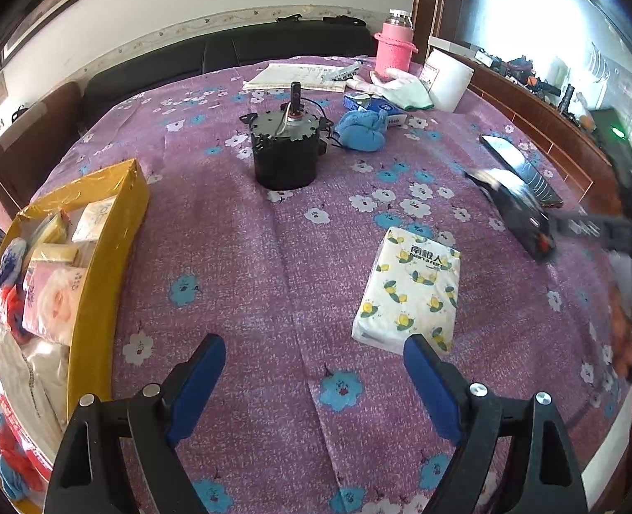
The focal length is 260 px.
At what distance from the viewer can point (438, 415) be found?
0.218 ft

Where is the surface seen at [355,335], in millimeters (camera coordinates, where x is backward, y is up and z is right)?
(-132, -43, 21)

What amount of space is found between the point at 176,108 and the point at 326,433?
0.499 metres

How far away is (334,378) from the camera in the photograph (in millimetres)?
123

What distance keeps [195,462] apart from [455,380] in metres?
0.130

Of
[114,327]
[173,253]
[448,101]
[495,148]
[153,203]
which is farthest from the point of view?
[448,101]

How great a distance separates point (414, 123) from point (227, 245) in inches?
11.99

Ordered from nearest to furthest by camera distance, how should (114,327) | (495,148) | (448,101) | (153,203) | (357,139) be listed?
(114,327), (153,203), (357,139), (495,148), (448,101)

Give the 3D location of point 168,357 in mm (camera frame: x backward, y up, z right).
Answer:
(-123, -59, -87)

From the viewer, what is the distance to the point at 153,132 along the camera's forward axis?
28.4cm

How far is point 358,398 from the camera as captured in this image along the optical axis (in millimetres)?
117

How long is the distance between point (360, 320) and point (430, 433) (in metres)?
0.078

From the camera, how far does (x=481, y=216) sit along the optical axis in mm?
205

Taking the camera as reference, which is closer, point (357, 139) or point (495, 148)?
point (357, 139)

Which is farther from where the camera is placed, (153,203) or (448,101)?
(448,101)

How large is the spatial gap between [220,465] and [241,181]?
0.214 metres

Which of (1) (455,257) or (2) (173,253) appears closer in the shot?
(1) (455,257)

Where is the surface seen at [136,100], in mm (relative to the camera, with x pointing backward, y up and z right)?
(-424, 395, -445)

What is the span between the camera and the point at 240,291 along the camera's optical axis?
0.499 ft

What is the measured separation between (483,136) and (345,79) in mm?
280

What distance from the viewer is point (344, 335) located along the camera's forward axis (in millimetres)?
138

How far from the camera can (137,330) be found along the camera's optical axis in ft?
0.427

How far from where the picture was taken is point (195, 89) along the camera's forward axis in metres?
0.409
